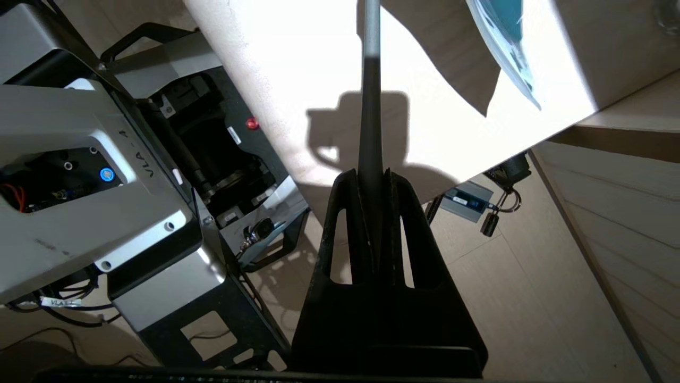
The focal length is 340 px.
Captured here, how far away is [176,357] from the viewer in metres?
0.447

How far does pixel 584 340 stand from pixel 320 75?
130.9cm

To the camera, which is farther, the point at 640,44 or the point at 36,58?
the point at 36,58

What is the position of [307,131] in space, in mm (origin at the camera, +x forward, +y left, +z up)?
(241, 24, 42)

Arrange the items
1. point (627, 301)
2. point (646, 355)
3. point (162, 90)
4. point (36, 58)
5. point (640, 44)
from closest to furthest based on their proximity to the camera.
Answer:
point (640, 44) → point (36, 58) → point (162, 90) → point (627, 301) → point (646, 355)

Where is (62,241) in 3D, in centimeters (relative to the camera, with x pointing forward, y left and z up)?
(24.4, 20.1, -3.7)

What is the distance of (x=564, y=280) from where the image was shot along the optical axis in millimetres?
1058

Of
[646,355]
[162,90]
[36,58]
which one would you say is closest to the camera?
[36,58]

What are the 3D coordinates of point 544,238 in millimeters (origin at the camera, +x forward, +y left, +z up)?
(1030, -610, -143)

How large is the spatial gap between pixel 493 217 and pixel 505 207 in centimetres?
4.8

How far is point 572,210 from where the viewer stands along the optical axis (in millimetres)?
942

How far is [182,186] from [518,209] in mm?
928

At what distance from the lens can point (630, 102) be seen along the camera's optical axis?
8.63 inches

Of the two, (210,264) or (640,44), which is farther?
(210,264)

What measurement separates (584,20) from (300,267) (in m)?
0.973

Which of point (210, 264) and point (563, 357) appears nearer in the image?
point (210, 264)

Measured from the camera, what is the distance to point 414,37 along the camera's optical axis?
0.733 ft

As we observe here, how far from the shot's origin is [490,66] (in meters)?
0.226

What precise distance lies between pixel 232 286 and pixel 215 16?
1.024ft

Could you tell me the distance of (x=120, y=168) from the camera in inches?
14.24

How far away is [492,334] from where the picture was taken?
1.117 metres

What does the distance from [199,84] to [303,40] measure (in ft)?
2.032

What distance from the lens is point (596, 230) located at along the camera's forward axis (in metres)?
0.881
